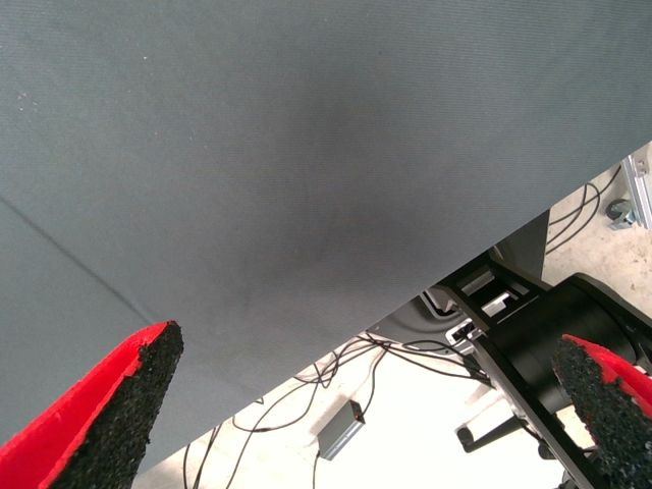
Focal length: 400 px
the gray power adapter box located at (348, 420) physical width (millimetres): 94
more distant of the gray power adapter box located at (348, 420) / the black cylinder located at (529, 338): gray power adapter box
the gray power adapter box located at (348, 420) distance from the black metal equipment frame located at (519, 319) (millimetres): 1027
